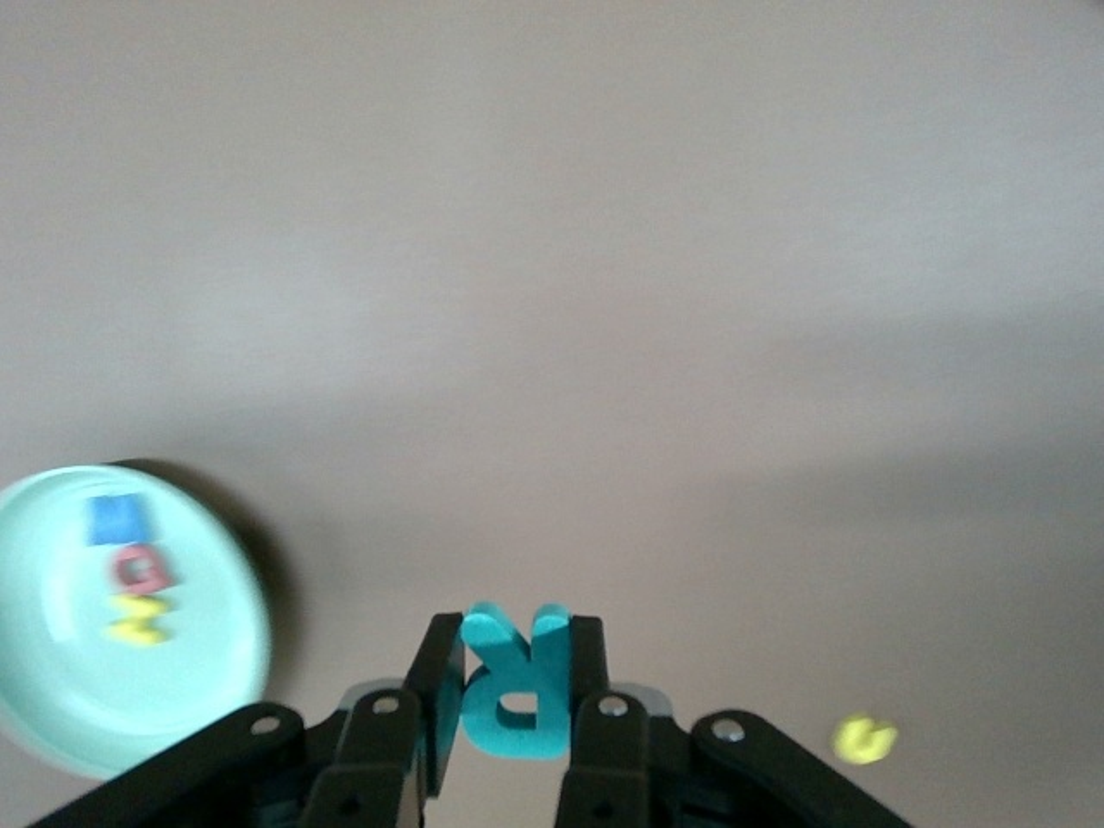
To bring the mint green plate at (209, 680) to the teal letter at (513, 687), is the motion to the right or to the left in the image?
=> right
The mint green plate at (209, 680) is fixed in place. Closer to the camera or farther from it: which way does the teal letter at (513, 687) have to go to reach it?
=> farther
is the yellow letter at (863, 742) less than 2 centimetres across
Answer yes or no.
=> no
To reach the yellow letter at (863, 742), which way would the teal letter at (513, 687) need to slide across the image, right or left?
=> right
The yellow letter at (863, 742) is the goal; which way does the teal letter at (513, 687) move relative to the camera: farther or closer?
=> farther
